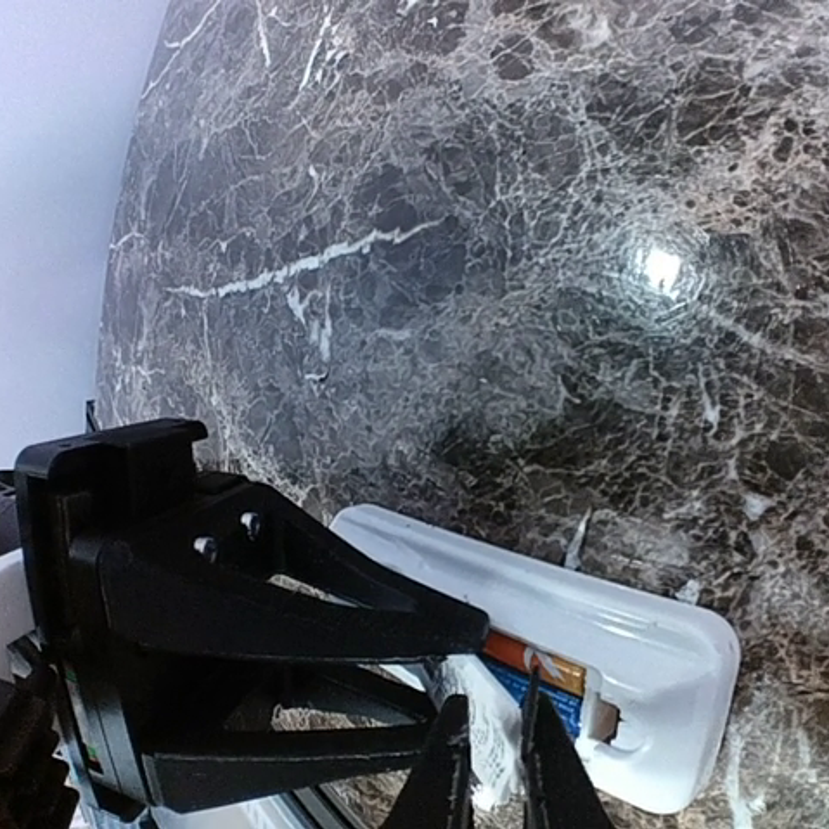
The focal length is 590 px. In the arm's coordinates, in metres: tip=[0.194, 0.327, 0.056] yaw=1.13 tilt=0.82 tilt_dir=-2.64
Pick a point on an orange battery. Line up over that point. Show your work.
Orange battery: pixel (513, 653)
Where the gripper would land: (592, 663)
Offset right in the picture ≈ -0.020 m
Offset up in the picture ≈ -0.002 m
Picture right, in the arm's axes = (cos(yaw), sin(yaw)) = (cos(1.13), sin(1.13)) = (0.427, 0.904)
Picture up, in the arm's axes = (-sin(yaw), cos(yaw)) = (-0.904, 0.427)
Move = offset right · picture right + offset up · picture up = -0.020 · (0.427, 0.904) + (-0.002) · (-0.904, 0.427) = (-0.007, -0.019) m
Goal = tip + move = (0.194, 0.327) + (-0.007, -0.019) = (0.187, 0.308) m
Length of the move = √((-0.007)² + (-0.019)²) = 0.02025 m
Lined up to begin with (within 0.02 m)? 0.02025 ≥ 0.02, so no
